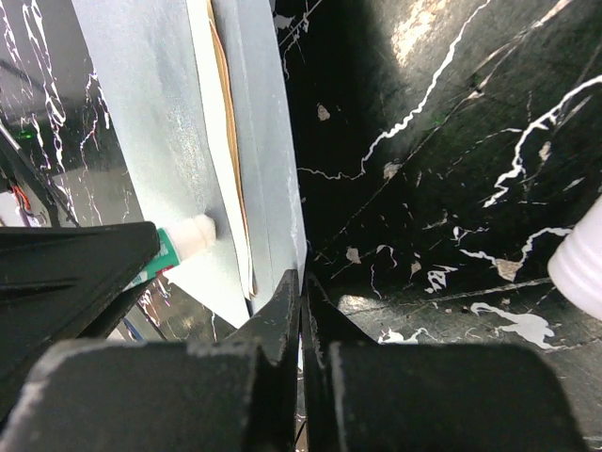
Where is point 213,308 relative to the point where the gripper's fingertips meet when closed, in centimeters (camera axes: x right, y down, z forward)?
(-5.4, 2.8, 7.5)

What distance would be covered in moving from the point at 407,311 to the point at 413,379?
3.78 inches

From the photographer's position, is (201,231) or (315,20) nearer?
(315,20)

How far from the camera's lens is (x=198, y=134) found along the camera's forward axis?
0.15m

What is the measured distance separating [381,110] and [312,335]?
60 millimetres

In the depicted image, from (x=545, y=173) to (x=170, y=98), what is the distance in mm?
139

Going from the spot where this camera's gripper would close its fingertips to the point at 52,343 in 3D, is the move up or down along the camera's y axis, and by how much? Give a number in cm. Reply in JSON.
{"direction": "down", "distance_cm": 1.9}

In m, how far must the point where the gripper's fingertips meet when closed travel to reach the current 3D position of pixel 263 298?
0.04

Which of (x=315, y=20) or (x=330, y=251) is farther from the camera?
(x=330, y=251)

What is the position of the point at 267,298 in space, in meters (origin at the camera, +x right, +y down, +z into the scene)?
(-0.018, 0.033, 0.176)

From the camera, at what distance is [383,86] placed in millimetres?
94

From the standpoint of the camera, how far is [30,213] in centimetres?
43.5

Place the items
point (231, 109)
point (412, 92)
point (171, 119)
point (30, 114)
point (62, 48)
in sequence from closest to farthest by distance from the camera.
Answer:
point (412, 92) < point (231, 109) < point (171, 119) < point (62, 48) < point (30, 114)

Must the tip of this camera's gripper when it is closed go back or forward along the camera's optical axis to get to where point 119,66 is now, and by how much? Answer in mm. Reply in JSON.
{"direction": "forward", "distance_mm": 22}

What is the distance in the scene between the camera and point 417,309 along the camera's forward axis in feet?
0.40

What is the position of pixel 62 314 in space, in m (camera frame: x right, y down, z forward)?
(-0.087, 0.030, 0.131)

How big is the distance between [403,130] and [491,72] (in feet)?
0.08

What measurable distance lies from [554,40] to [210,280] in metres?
0.18

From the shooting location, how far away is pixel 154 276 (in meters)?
0.17

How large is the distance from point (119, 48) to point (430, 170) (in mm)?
150

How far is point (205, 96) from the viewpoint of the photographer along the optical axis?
138 millimetres

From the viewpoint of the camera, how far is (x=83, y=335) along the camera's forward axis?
152 millimetres

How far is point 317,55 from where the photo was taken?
0.10m

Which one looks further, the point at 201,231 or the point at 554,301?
the point at 201,231

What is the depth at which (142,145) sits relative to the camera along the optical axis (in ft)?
0.63

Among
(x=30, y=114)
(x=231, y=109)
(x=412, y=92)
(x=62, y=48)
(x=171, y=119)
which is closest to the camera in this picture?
(x=412, y=92)

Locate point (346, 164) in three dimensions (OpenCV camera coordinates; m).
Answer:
(0.013, -0.020, 0.113)
